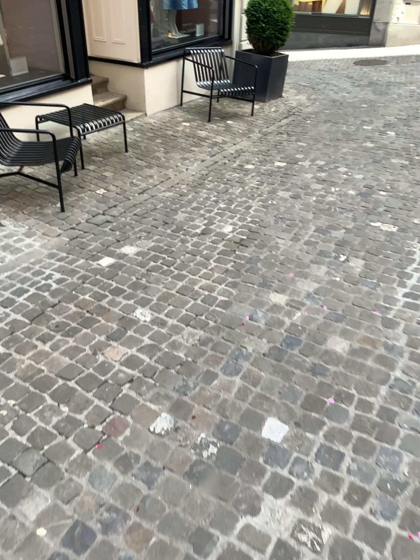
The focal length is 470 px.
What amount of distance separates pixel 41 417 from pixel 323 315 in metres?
1.43

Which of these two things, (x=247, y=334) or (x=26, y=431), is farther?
(x=247, y=334)

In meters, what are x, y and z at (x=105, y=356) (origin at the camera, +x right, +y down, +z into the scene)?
(-0.49, 0.39, 2.18)

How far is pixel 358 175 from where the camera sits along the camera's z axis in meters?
4.30

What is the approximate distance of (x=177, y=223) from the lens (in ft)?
11.3

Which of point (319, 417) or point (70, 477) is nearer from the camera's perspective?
point (70, 477)

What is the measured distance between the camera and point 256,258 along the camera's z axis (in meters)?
2.97

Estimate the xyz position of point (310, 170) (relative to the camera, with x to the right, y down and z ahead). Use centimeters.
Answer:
(96, -97, 441)

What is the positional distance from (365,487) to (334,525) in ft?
0.59

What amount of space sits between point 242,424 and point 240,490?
11.3 inches

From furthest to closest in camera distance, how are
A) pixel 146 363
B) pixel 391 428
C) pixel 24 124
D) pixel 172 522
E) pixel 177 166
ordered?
1. pixel 177 166
2. pixel 24 124
3. pixel 146 363
4. pixel 391 428
5. pixel 172 522

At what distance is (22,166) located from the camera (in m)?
4.05

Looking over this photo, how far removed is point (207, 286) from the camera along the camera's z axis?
2.69 meters

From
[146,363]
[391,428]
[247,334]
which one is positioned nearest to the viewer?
[391,428]

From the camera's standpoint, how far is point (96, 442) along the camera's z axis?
5.80 ft

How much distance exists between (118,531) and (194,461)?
1.14 feet

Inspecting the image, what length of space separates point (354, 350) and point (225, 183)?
2.31 m

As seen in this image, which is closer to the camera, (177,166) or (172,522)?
(172,522)

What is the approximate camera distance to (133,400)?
1.95m

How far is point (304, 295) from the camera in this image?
2596 millimetres

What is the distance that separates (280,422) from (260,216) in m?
1.97

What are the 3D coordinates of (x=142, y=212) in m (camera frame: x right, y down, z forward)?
(-0.51, -0.47, 3.60)

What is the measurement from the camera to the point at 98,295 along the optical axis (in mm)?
2621
